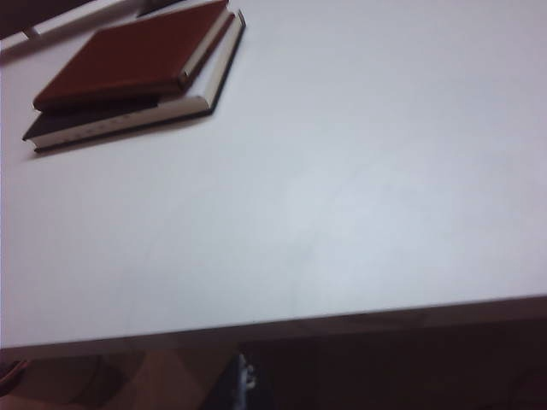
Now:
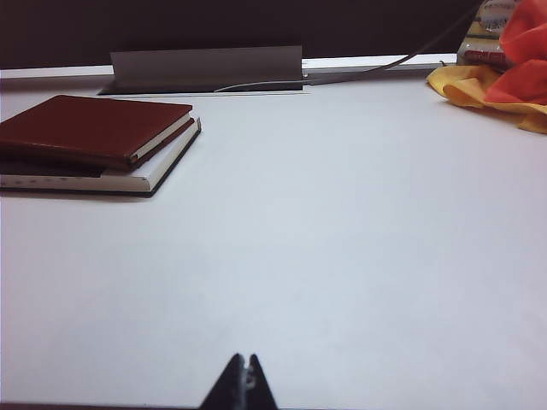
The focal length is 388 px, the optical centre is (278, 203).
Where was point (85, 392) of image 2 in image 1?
[197, 316]
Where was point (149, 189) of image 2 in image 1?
[208, 105]
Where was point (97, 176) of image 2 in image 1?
[155, 105]
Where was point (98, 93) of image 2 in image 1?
[136, 15]
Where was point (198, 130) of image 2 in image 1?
[242, 24]
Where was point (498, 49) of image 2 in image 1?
out of view
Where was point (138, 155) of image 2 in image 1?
[187, 72]
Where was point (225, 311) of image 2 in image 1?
[311, 217]
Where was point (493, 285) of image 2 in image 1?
out of view
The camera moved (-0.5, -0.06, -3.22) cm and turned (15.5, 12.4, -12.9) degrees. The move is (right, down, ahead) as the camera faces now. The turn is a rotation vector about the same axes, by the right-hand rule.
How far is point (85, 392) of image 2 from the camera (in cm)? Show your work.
In image 1: (197, 316)
Lens distortion: small
Without the rotation = (197, 316) rotated by (-15.5, -12.4, 12.9) degrees = (44, 421)
Disparity in x = 44 - 85 = -41 px
Pixels from centre = 44 - 278 = -234 px
Depth = (focal length · move right - pixels from centre · move ahead) / disparity = (388 · (-0.5) - (-234) · (-3.22)) / (-41) = (-194 - 753.48) / (-41) = -947.48 / (-41) = 23.1 cm
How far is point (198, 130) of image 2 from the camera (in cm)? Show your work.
In image 1: (242, 24)
Lens distortion: small
Without the rotation = (242, 24) rotated by (-15.5, -12.4, 12.9) degrees = (189, 123)
Disparity in x = 189 - 198 = -9 px, too small to triangulate
Depth by eye ≈ 54.3 cm
